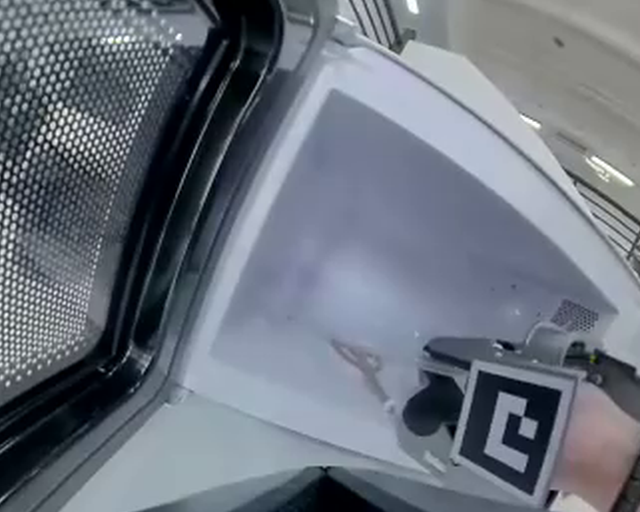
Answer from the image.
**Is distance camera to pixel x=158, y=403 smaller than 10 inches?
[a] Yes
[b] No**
a

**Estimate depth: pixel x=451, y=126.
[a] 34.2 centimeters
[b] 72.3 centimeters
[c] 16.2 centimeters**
c

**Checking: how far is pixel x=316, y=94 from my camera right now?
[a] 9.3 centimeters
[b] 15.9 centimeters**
b

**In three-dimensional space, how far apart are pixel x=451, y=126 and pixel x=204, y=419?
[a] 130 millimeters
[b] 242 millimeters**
b

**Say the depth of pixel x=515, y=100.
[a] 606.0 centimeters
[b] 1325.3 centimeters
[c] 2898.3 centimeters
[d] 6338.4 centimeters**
a

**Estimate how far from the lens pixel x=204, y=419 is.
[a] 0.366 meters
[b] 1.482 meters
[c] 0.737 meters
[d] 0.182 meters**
d

